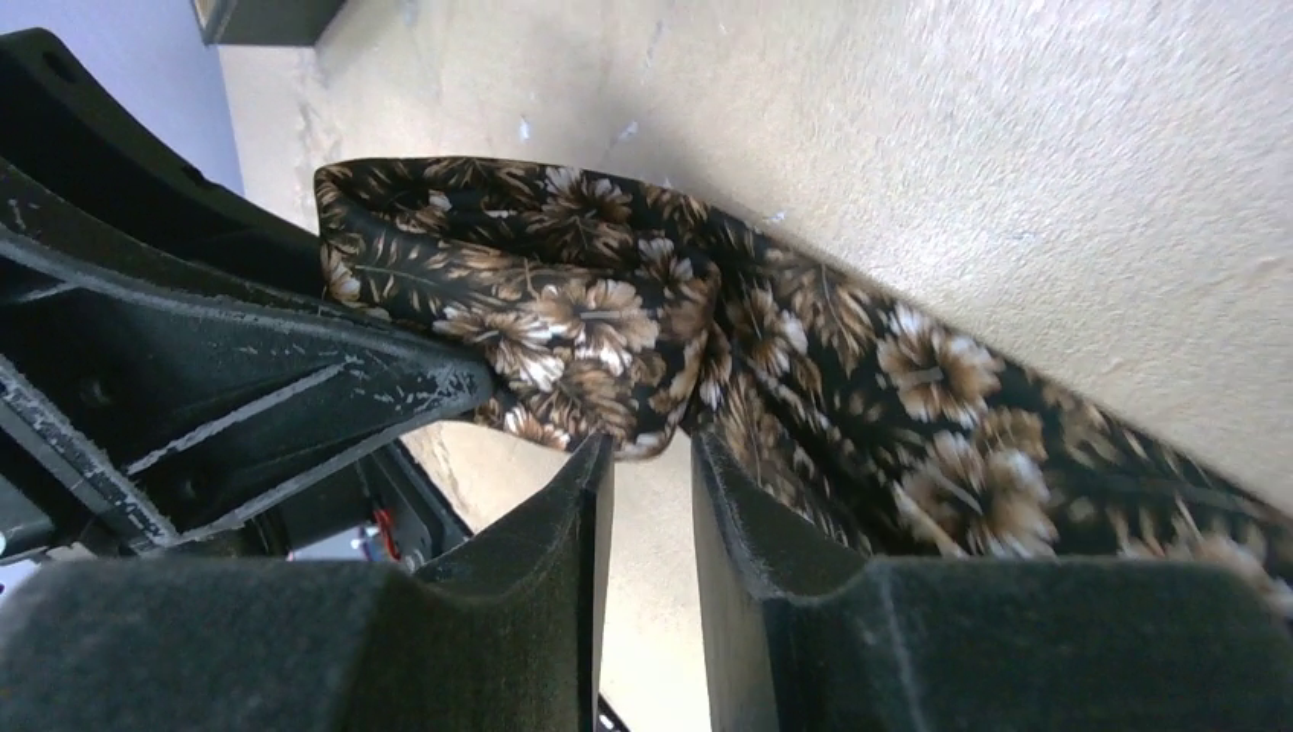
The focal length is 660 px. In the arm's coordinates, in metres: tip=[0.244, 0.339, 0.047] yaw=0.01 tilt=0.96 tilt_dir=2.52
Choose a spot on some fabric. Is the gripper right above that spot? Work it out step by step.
Fabric: pixel (653, 321)
Spot straight below the gripper: (743, 407)
Error right in the image ≈ -0.007 m
Error up in the image ≈ 0.027 m
Image right, in the arm's axes = (cos(yaw), sin(yaw)) = (cos(0.01), sin(0.01)) = (1.000, 0.010)
Image up, in the arm's axes = (-sin(yaw), cos(yaw)) = (-0.010, 1.000)
Move = error right * image right + error up * image up = -0.007 * (1.000, 0.010) + 0.027 * (-0.010, 1.000) = (-0.007, 0.027) m
Target = tip + move = (0.244, 0.339) + (-0.007, 0.027) = (0.237, 0.366) m
Length of the move = sqrt((-0.007)^2 + 0.027^2) = 0.028 m
Lined up (within 0.02 m)? 0.028 >= 0.02, so no
